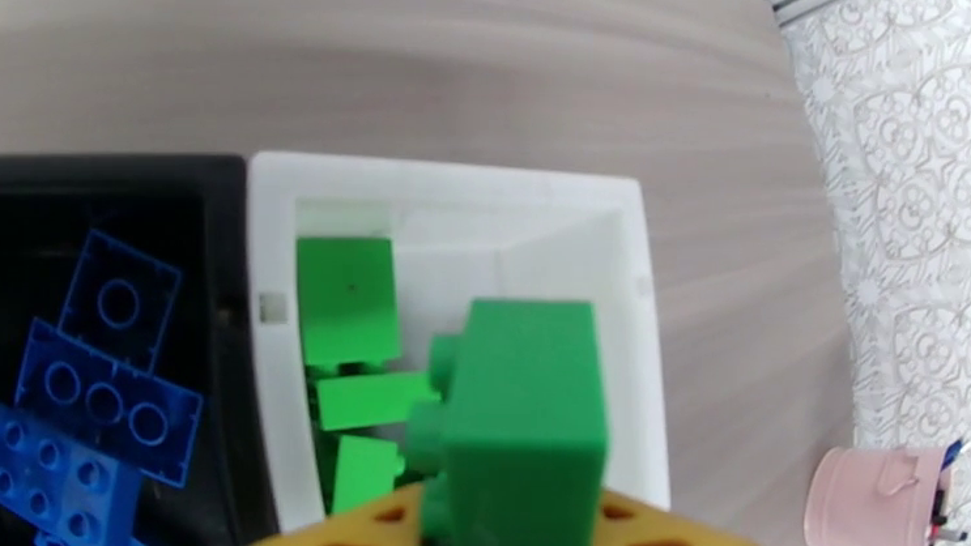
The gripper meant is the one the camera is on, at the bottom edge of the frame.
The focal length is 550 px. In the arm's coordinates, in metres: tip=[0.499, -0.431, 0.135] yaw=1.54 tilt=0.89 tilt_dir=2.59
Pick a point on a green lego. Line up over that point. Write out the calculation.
Green lego: pixel (527, 464)
Where the gripper would land: (359, 458)
Gap right in the picture ≈ -0.020 m, after correcting for the viewing angle (in raw pixels, the point is right of the landing spot)
Gap up in the picture ≈ 0.014 m
Picture right, in the arm's axes = (cos(yaw), sin(yaw)) = (cos(1.54), sin(1.54)) = (0.031, 1.000)
Picture up, in the arm's axes = (-sin(yaw), cos(yaw)) = (-1.000, 0.031)
Move = gap right · picture right + gap up · picture up = -0.020 · (0.031, 1.000) + 0.014 · (-1.000, 0.031) = (-0.015, -0.020) m
Target = tip + move = (0.499, -0.431) + (-0.015, -0.020) = (0.484, -0.451) m
Distance to move = √((-0.015)² + (-0.020)²) = 0.025 m
Lined up to begin with (within 0.02 m)? 0.025 ≥ 0.02, so no
